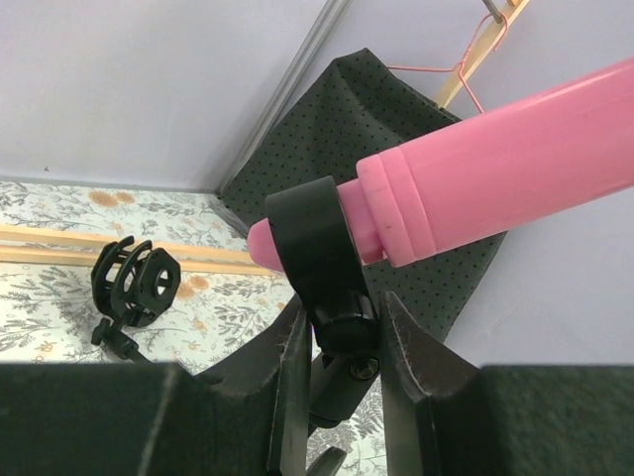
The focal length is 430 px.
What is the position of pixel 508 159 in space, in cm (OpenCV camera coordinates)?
(5.2, -2.1, 11.1)

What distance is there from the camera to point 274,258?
124 mm

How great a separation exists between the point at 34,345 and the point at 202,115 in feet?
1.588

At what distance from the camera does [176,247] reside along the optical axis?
0.623 meters

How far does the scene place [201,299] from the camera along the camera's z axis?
619mm

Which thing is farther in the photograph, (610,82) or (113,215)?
(113,215)

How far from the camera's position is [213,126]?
82.2 cm

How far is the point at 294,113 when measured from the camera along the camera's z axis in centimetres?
77.5

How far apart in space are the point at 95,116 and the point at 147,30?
146mm

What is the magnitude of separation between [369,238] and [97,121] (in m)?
0.659

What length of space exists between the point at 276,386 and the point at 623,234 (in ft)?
2.252

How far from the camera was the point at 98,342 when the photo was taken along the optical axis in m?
0.452

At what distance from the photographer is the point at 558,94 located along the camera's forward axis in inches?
4.42

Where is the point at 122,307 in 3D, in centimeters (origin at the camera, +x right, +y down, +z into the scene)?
(-20.1, 7.3, 46.0)

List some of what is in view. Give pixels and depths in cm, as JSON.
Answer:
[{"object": "black plastic stand clip", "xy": [315, 248], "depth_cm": 11.7}, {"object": "glossy pink plastic microphone", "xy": [568, 134], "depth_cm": 10.8}]

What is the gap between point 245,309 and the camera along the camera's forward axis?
0.653 meters

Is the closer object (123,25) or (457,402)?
(457,402)

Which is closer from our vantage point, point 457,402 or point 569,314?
point 457,402
